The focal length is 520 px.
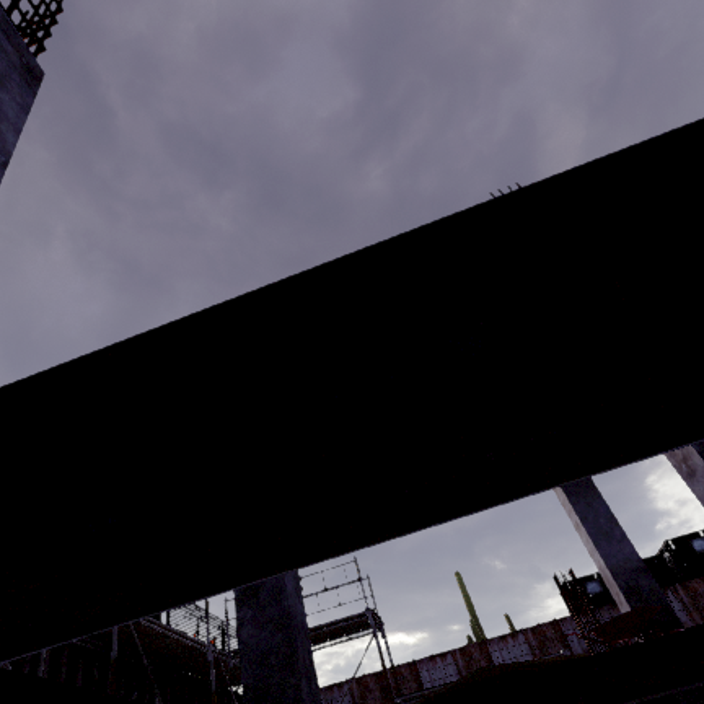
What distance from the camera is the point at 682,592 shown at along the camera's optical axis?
91.3ft

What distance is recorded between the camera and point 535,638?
27838mm

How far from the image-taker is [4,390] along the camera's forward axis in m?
0.93

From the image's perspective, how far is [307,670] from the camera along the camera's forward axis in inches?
201

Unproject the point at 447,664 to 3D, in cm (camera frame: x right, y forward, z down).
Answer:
(509, 2786, 1719)

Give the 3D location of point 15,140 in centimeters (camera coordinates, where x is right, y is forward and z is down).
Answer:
(-215, 325, -132)

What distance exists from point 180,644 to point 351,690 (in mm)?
20717

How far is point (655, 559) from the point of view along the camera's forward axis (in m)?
34.1

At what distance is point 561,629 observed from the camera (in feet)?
91.4

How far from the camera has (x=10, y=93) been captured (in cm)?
342

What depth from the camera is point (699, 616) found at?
27.0m

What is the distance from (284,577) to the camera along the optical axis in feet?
18.0

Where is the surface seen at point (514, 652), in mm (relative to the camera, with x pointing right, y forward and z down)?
(8524, 27572, 16211)
